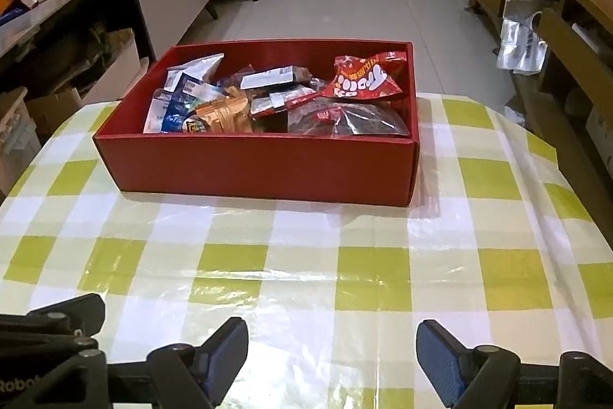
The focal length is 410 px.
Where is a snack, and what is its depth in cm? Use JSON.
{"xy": [319, 117], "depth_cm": 29.2}
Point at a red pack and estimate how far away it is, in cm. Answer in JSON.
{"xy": [359, 78], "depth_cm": 37.4}
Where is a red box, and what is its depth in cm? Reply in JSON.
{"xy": [286, 167], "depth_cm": 32.1}
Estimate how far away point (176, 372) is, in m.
0.08
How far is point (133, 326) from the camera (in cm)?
28.2
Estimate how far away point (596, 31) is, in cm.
49.8
